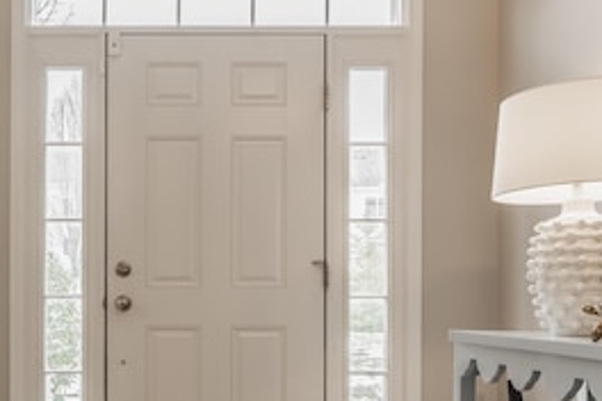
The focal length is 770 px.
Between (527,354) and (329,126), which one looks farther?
(329,126)

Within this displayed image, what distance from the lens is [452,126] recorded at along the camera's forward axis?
11.0 feet

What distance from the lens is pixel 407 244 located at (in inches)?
129

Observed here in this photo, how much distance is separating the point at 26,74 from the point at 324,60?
1217mm

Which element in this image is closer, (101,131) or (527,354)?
(527,354)

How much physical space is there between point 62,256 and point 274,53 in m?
1.20

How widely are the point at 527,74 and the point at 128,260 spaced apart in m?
1.66

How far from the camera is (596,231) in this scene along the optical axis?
211 centimetres

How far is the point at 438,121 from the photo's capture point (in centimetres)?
336

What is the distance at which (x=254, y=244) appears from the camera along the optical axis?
316 cm

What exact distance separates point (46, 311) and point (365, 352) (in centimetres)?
132

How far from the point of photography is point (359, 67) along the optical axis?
131 inches

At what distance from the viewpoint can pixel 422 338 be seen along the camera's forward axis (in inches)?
128

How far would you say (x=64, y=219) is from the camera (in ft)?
10.1

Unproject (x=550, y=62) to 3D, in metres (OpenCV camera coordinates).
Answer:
(0.84, -0.46, 2.99)

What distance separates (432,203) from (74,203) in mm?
1457

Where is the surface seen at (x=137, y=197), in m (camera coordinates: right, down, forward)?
(-0.66, -0.02, 3.11)

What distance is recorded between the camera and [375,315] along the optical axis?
3245 mm

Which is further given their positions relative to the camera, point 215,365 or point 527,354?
point 215,365

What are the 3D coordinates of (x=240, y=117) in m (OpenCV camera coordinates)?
(-0.26, -0.33, 3.22)

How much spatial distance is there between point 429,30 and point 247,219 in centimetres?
106
